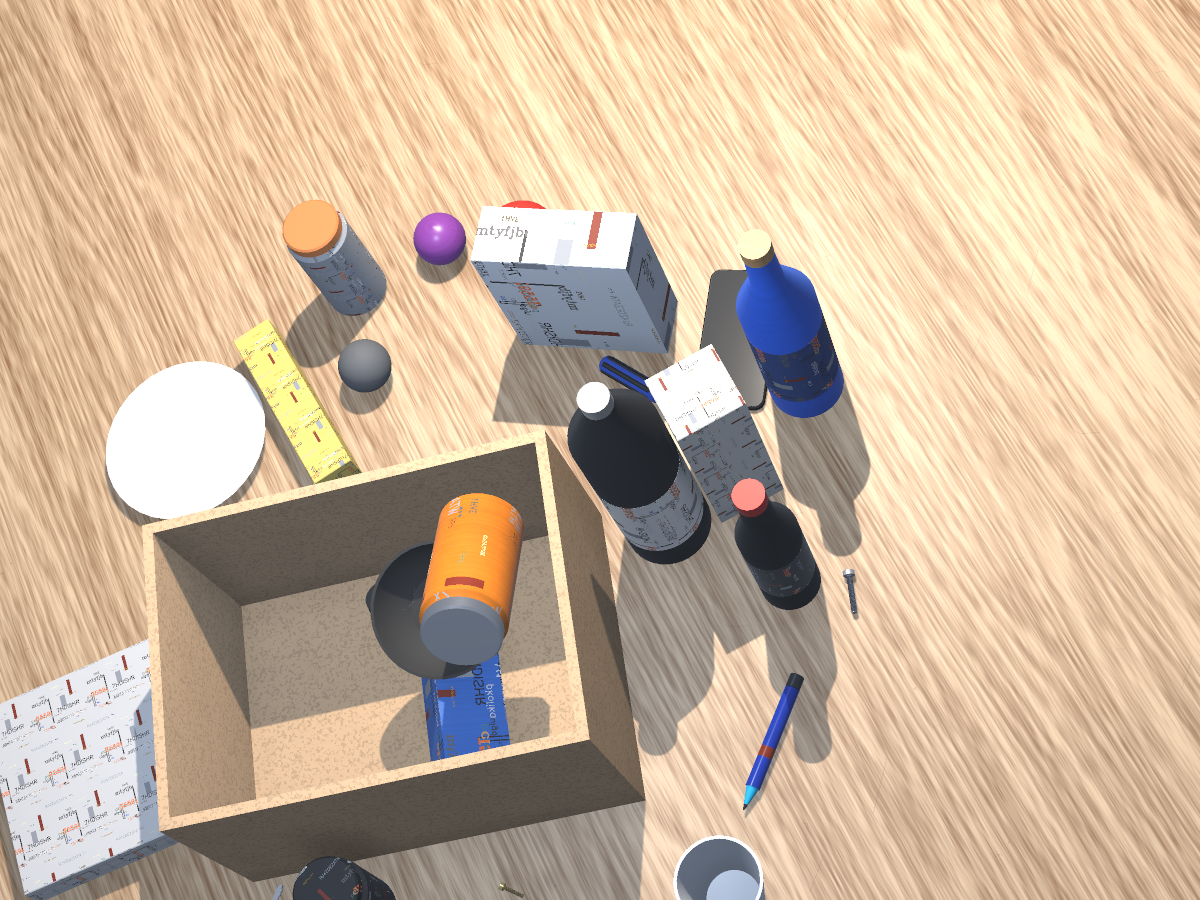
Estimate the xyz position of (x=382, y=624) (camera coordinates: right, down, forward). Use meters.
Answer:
(-0.207, 0.166, 2.061)

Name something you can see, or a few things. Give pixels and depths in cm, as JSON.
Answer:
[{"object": "bolt", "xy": [852, 599], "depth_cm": 208.1}, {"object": "bottle", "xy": [774, 548], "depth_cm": 196.5}]

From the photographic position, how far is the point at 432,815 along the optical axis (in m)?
2.006

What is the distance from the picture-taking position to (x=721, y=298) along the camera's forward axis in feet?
7.355

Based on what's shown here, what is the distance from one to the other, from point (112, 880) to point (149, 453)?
1.518ft

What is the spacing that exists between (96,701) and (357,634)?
0.275 m

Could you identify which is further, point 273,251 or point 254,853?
point 273,251

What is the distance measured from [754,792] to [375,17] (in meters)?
1.031

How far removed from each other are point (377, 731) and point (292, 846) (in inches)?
6.53

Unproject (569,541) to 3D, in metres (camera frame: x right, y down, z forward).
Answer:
(-0.028, 0.084, 1.985)

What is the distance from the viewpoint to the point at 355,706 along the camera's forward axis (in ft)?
7.116

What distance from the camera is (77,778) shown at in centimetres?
217.6

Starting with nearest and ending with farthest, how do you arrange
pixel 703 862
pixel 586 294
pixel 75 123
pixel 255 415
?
pixel 703 862 → pixel 586 294 → pixel 255 415 → pixel 75 123

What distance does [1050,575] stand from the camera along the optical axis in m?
2.051

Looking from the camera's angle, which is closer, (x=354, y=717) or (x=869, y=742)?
(x=869, y=742)

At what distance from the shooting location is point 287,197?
95.82 inches

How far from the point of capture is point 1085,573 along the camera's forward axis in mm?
2044

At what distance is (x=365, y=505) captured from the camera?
206.2 cm
